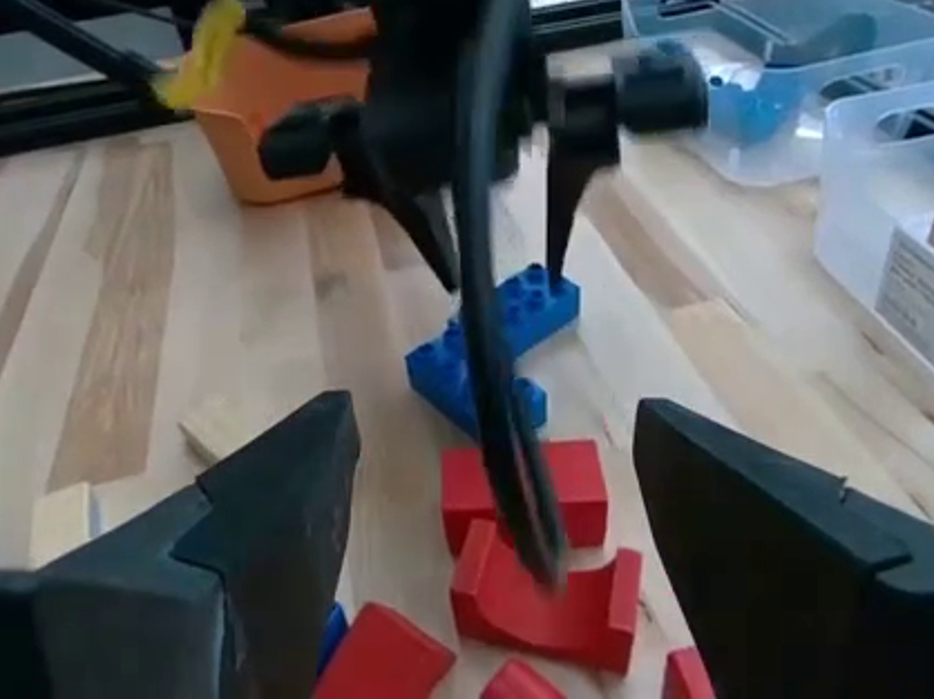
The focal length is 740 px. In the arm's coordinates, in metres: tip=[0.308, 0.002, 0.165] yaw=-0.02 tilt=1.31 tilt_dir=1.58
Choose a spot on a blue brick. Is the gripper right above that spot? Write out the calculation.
Blue brick: pixel (436, 371)
Where the gripper would land: below the picture
Error right in the picture ≈ -0.030 m
Error up in the picture ≈ 0.179 m
Picture right, in the arm's axes = (cos(yaw), sin(yaw)) = (cos(-0.02), sin(-0.02)) = (1.000, -0.020)
Picture up, in the arm's axes = (-sin(yaw), cos(yaw)) = (0.020, 1.000)
Move = error right × picture right + error up × picture up = -0.030 × (1.000, -0.020) + 0.179 × (0.020, 1.000) = (-0.026, 0.180) m
Goal = tip + move = (0.308, 0.002) + (-0.026, 0.180) = (0.282, 0.182) m
Distance to move = √((-0.026)² + 0.180²) = 0.182 m
Lined up (within 0.02 m)? 0.182 ≥ 0.02, so no
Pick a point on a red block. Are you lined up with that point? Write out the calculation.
Red block: pixel (575, 624)
Where the gripper would land: below the picture
Error right in the picture ≈ 0.016 m
Error up in the picture ≈ 0.061 m
Picture right, in the arm's axes = (cos(yaw), sin(yaw)) = (cos(-0.02), sin(-0.02)) = (1.000, -0.020)
Picture up, in the arm's axes = (-sin(yaw), cos(yaw)) = (0.020, 1.000)
Move = error right × picture right + error up × picture up = 0.016 × (1.000, -0.020) + 0.061 × (0.020, 1.000) = (0.017, 0.061) m
Goal = tip + move = (0.308, 0.002) + (0.017, 0.061) = (0.325, 0.063) m
Distance to move = √(0.017² + 0.061²) = 0.063 m
Lined up (within 0.02 m)? 0.063 ≥ 0.02, so no
